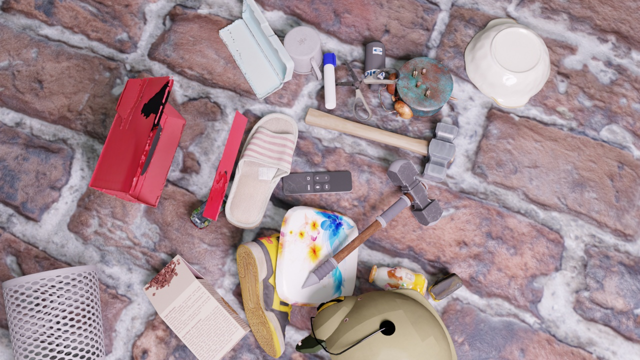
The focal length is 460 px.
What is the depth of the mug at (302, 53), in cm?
100.5
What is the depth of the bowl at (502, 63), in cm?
100.0
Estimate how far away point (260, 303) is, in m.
0.85
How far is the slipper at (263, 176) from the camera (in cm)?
95.3
